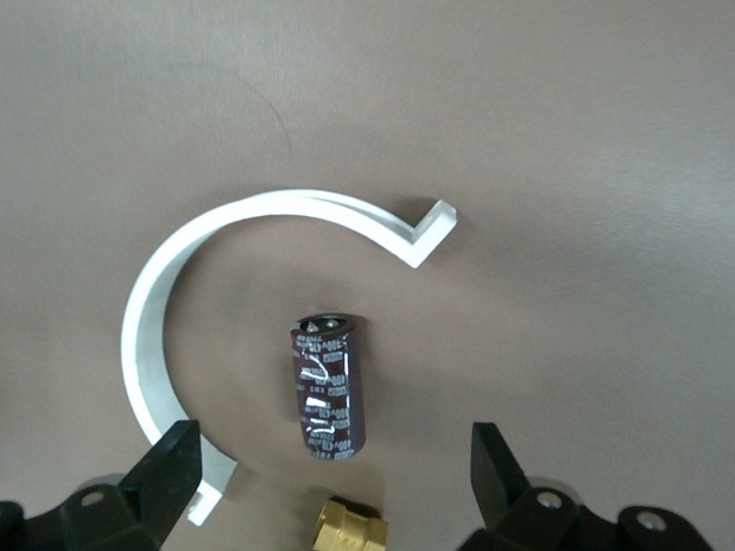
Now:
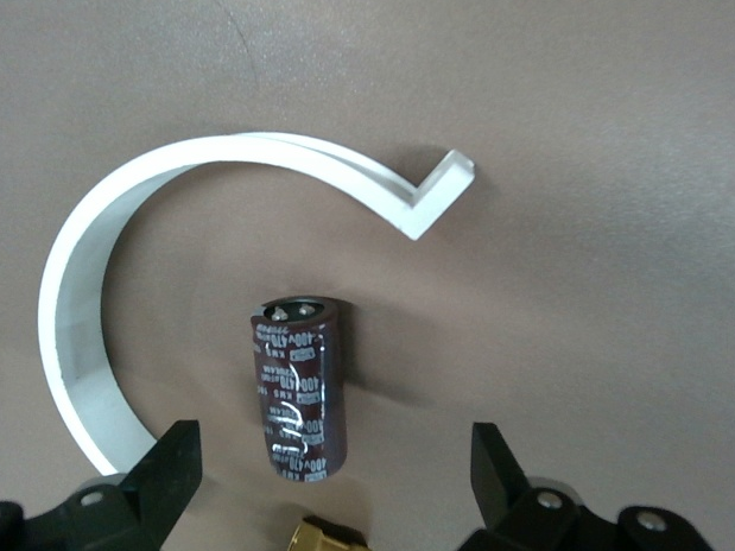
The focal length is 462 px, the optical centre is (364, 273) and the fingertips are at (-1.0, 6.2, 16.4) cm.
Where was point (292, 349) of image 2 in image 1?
[325, 353]
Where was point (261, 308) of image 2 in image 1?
[297, 323]
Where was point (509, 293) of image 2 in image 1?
[488, 306]
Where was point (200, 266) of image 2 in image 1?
[245, 292]
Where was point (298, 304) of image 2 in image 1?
[325, 320]
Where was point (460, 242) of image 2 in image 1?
[448, 268]
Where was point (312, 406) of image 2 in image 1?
[340, 397]
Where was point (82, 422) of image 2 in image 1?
[154, 417]
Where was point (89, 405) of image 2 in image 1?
[157, 404]
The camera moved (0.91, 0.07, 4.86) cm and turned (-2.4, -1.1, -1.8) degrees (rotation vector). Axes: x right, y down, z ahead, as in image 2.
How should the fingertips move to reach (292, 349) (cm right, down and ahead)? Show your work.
Match in image 1: (325, 353)
Lens distortion: small
With the camera's turn undone = (325, 353) rotated by (2.4, 1.1, 1.8) degrees = (332, 332)
Shift in x = 332 - 292 = 40 px
Pixels from centre = 332 - 364 = -32 px
Depth = (focal length × move right - pixels from centre × move ahead) / shift = (462 × 0.91 - (-32) × 4.86) / 40 = (420.42 - (-155.52)) / 40 = 575.94 / 40 = 14.4 cm
Right of the camera = (x - centre x) × depth / focal length = (292 - 364) × 14.4 / 462 = -2.2 cm
Down from the camera = (y - centre y) × depth / focal length = (349 - 273) × 14.4 / 462 = 2.4 cm
Offset = (right, down, depth) - fingertips = (-2.2, 2.4, 14.4) - (-1.0, 6.2, 16.4) = (-1.2, -3.8, -2.0) cm
If I closed now, would that point be between the fingertips? no
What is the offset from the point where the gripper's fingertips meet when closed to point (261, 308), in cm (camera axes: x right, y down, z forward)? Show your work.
Match in image 1: (297, 323)
Lens distortion: small
With the camera's turn undone = (297, 323) rotated by (2.4, 1.1, 1.8) degrees = (305, 301)
Shift in x = 305 - 261 = 44 px
Pixels from centre = 305 - 364 = -59 px
Depth = (focal length × move right - pixels from centre × move ahead) / shift = (462 × 0.91 - (-59) × 4.86) / 44 = (420.42 - (-286.74)) / 44 = 707.16 / 44 = 16.1 cm
Right of the camera = (x - centre x) × depth / focal length = (261 - 364) × 16.1 / 462 = -3.6 cm
Down from the camera = (y - centre y) × depth / focal length = (308 - 273) × 16.1 / 462 = 1.2 cm
Offset = (right, down, depth) - fingertips = (-3.6, 1.2, 16.1) - (-1.0, 6.2, 16.4) = (-2.6, -5.0, -0.3) cm
If I closed now, would that point be between the fingertips? no
